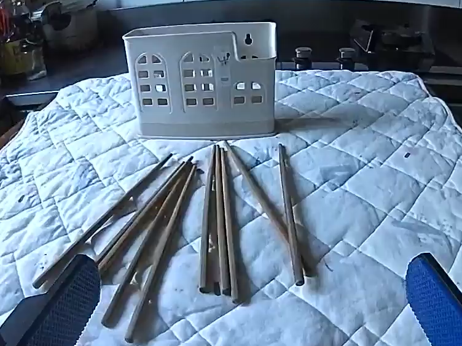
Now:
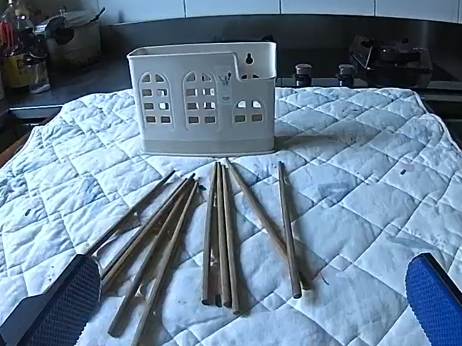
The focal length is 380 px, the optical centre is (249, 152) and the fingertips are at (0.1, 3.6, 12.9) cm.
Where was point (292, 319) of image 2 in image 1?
[294, 308]
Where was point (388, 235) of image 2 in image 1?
[393, 220]
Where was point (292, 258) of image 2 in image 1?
[293, 243]
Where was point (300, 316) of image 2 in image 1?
[302, 304]
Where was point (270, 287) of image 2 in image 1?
[271, 274]
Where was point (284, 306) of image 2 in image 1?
[285, 294]
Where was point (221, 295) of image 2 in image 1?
[220, 283]
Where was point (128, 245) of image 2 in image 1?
[123, 230]
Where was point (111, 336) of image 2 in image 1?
[105, 327]
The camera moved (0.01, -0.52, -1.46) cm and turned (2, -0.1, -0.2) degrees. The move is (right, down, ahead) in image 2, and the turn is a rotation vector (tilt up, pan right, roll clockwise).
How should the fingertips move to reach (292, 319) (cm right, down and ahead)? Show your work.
Match in image 1: (294, 308)
Lens distortion: too large to triangulate
Depth ~ 26.8 cm
Right of the camera ~ 3.3 cm
Down from the camera ~ 12.8 cm
Offset = (right, down, depth) - fingertips = (3.3, 12.8, 26.8) - (0.1, 3.6, 12.9) = (3.2, 9.2, 13.9) cm
Would closing now pinch that exact spot? no
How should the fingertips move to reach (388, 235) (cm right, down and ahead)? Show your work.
Match in image 1: (393, 220)
Lens distortion: too large to triangulate
Depth ~ 35.2 cm
Right of the camera ~ 13.8 cm
Down from the camera ~ 8.3 cm
Offset = (right, down, depth) - fingertips = (13.8, 8.3, 35.2) - (0.1, 3.6, 12.9) = (13.7, 4.7, 22.3) cm
Would closing now pinch that exact spot? no
